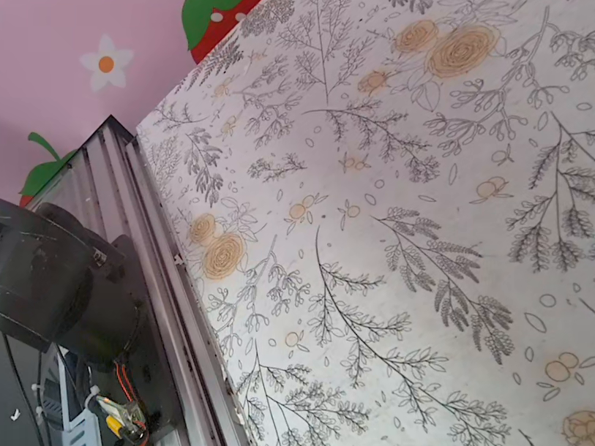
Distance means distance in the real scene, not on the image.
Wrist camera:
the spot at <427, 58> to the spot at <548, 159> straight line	11.7 centimetres.
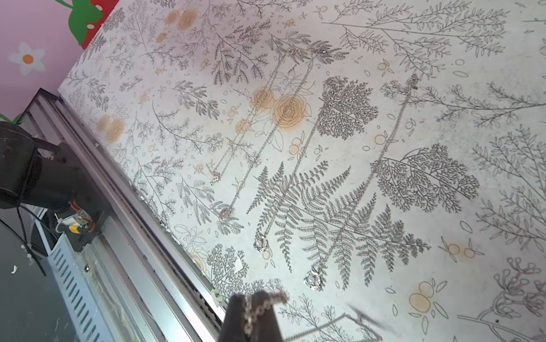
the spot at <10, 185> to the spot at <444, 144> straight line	44.7 centimetres.
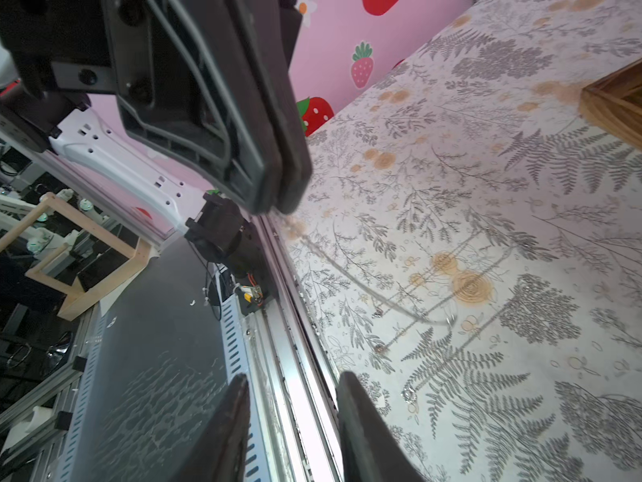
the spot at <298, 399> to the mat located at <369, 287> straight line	16.1 centimetres.
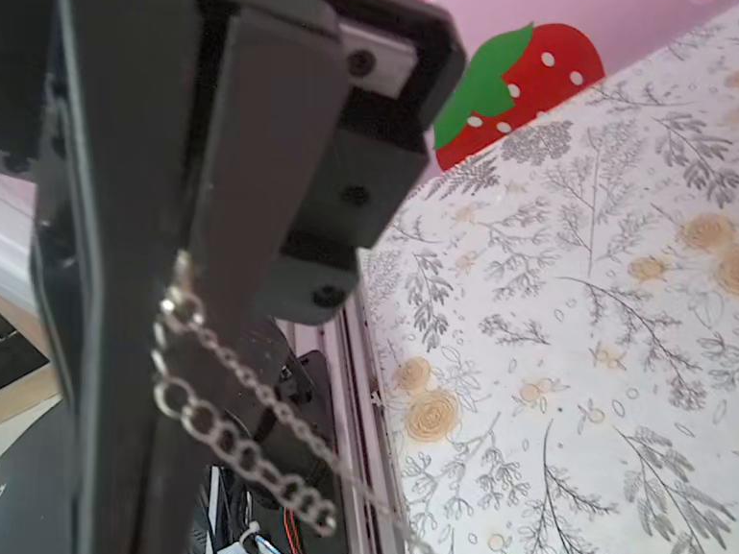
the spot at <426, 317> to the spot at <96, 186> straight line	45.6 centimetres.
